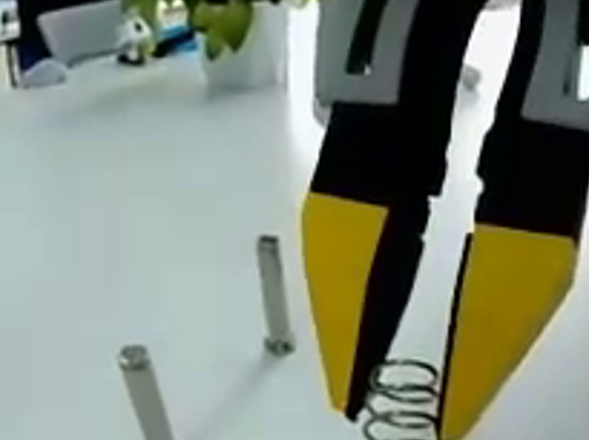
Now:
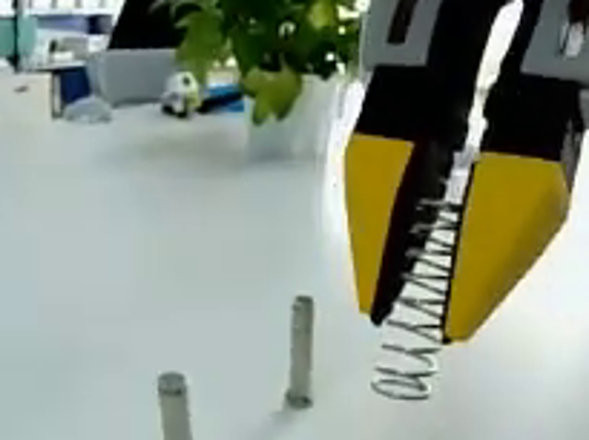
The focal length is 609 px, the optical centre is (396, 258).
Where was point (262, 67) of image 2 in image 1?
[210, 1]
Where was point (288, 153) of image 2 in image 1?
[247, 84]
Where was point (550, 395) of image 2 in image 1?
hidden
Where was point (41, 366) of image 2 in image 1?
[17, 352]
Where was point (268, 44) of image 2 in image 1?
out of view
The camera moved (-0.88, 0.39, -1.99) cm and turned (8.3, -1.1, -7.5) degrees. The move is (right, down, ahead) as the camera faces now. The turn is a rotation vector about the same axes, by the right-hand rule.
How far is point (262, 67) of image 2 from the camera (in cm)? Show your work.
Match in image 1: (210, 1)
Lens distortion: too large to triangulate
Depth ≈ 81.3 cm
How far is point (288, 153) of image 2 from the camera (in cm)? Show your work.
Match in image 1: (247, 84)
Lens distortion: too large to triangulate
Depth ≈ 87.7 cm
